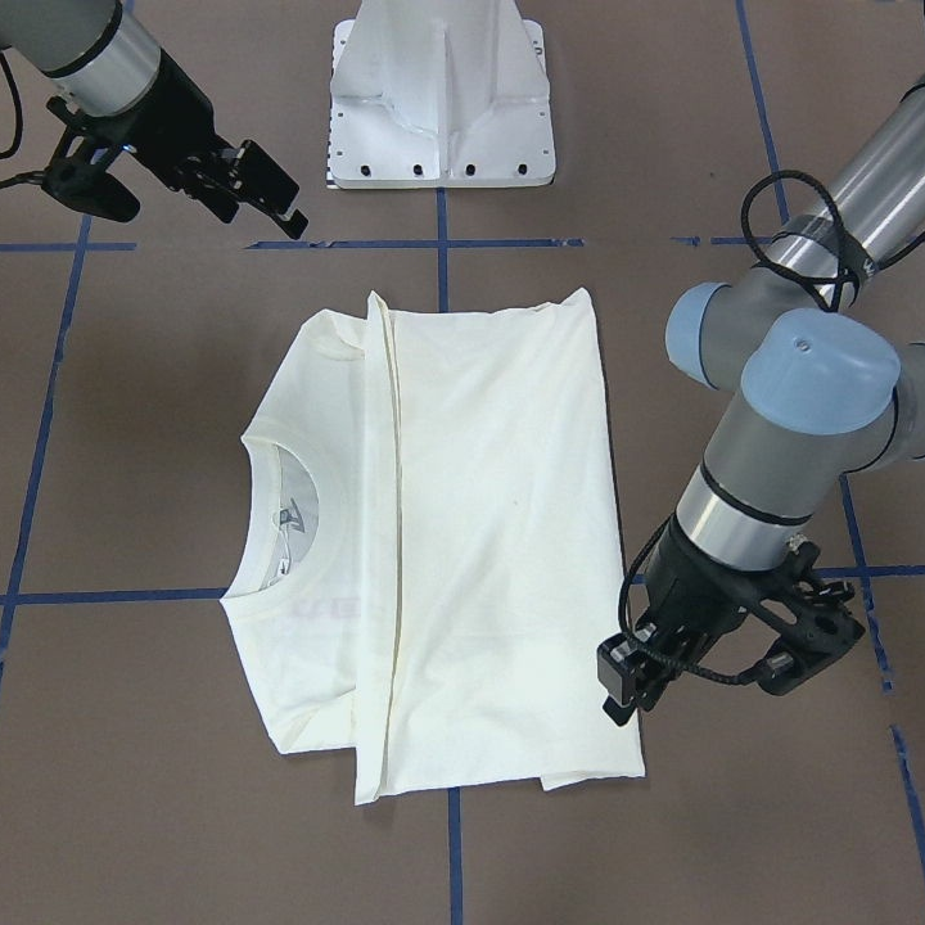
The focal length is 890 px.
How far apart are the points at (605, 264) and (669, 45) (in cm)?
35.9
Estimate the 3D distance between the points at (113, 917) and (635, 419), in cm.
64.1
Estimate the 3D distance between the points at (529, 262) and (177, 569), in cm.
49.5
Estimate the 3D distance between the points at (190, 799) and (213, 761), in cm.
3.5
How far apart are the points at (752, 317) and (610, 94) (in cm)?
59.3
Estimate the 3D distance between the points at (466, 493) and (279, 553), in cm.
18.5
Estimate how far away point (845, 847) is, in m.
0.751
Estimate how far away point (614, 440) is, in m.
0.902
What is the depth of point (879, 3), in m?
1.188
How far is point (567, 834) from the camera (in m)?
0.750
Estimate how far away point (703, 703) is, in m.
0.801
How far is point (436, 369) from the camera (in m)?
0.907
